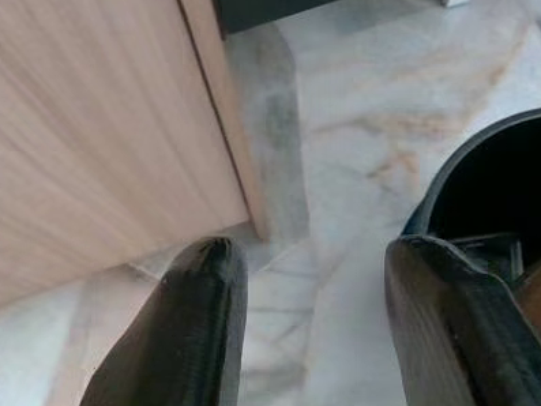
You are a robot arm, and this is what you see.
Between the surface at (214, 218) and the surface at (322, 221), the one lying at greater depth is the surface at (322, 221).
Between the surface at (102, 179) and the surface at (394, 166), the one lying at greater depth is the surface at (394, 166).
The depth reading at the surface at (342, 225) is 74.9 centimetres.
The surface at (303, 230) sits 74.9 centimetres from the camera.
